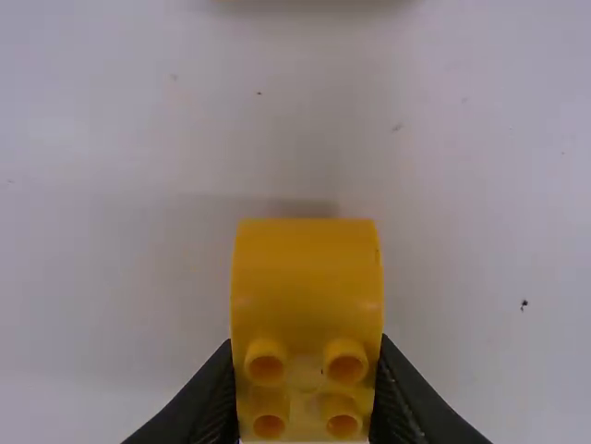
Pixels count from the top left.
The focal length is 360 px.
[INFO] camera-nearest of the yellow block at (x=307, y=269) and the surface at (x=105, y=166): the yellow block at (x=307, y=269)
[INFO] estimated depth of the surface at (x=307, y=429): 8 centimeters
[INFO] the surface at (x=524, y=377) behind the surface at (x=371, y=303) (depth): 3 centimeters
